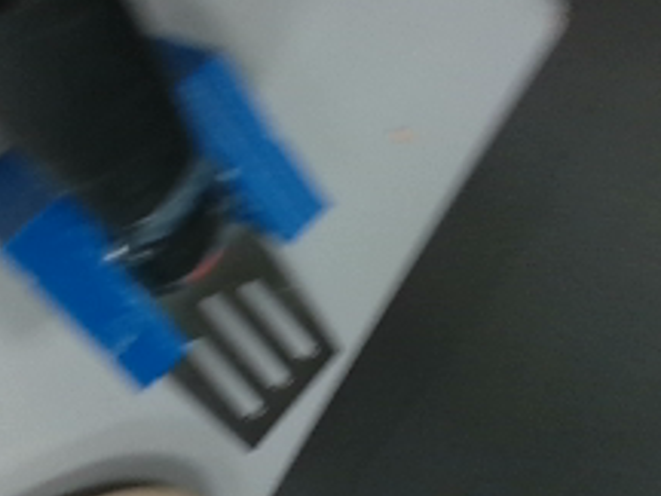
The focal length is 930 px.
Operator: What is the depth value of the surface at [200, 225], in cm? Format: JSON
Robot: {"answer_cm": 17.0}
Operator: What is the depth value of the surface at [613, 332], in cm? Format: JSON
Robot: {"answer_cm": 41.9}
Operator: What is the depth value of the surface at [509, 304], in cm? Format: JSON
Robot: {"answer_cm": 45.0}
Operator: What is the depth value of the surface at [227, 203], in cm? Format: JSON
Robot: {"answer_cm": 17.8}
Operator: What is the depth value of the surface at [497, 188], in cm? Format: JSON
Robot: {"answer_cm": 46.9}
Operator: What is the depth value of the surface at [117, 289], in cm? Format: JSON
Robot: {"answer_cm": 16.5}
